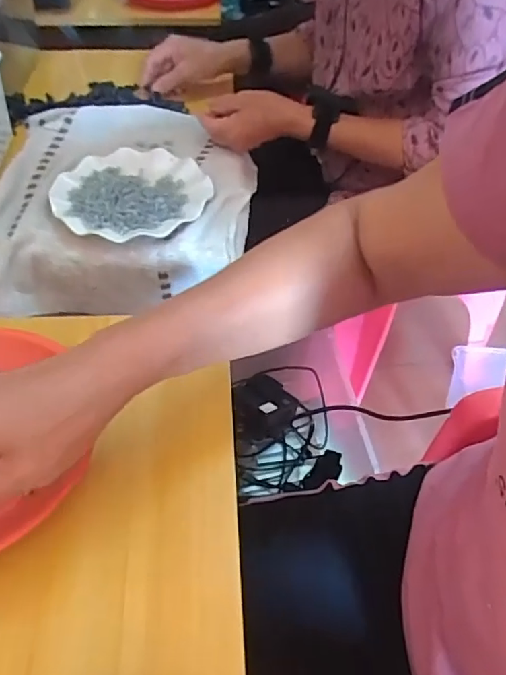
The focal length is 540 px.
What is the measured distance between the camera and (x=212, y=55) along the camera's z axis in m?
0.849

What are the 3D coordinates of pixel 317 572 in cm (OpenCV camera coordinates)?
(5.6, 20.1, 46.3)

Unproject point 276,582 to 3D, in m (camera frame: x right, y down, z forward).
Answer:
(0.019, 0.204, 0.451)

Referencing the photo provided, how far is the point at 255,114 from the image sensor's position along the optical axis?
692 mm

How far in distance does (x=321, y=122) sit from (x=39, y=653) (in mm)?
630

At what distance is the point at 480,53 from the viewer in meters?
0.574

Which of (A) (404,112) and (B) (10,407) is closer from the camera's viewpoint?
(B) (10,407)

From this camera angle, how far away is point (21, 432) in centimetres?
28.4

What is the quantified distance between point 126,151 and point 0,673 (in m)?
0.582

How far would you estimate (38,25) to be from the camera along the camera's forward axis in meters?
1.130

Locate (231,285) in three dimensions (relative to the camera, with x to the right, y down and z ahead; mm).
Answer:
(-15, -35, 359)

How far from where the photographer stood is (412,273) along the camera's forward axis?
1.165ft

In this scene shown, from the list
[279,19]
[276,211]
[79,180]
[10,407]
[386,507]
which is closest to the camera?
[10,407]

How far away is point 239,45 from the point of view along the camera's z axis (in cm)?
85.4

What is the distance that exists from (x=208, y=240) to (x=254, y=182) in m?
0.171

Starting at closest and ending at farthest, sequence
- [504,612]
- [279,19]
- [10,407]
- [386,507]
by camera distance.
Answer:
[504,612] → [10,407] → [386,507] → [279,19]

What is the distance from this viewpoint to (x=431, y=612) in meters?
0.368

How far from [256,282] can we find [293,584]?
0.263 meters

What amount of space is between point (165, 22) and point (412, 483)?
1.069 meters

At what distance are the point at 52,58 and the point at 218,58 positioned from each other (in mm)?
385

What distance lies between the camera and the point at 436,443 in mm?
544

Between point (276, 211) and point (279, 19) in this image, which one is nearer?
point (276, 211)

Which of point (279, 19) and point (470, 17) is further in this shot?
point (279, 19)
